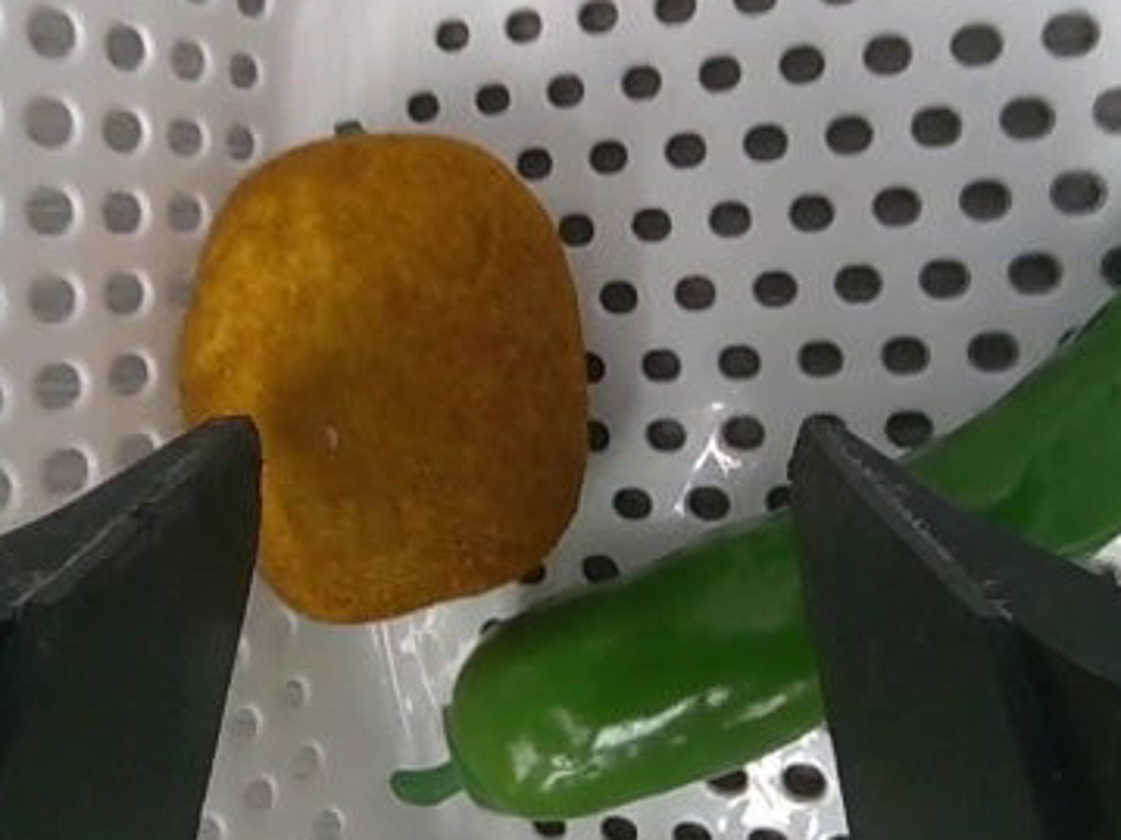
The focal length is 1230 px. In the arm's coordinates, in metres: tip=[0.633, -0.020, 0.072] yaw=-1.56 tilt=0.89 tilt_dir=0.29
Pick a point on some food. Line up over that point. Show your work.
Food: pixel (388, 307)
Going straight down, the gripper lands at: (555, 440)
Offset right in the picture ≈ -0.018 m
Offset up in the picture ≈ 0.018 m
Picture right, in the arm's axes = (cos(yaw), sin(yaw)) = (cos(-1.56), sin(-1.56)) = (0.011, -1.000)
Picture up, in the arm's axes = (-sin(yaw), cos(yaw)) = (1.000, 0.011)
Move = offset right × picture right + offset up × picture up = -0.018 × (0.011, -1.000) + 0.018 × (1.000, 0.011) = (0.018, 0.018) m
Goal = tip + move = (0.633, -0.020) + (0.018, 0.018) = (0.651, -0.002) m
Distance to move = √(0.018² + 0.018²) = 0.025 m
Lined up before moving (within 0.02 m)? 0.025 ≥ 0.02, so no
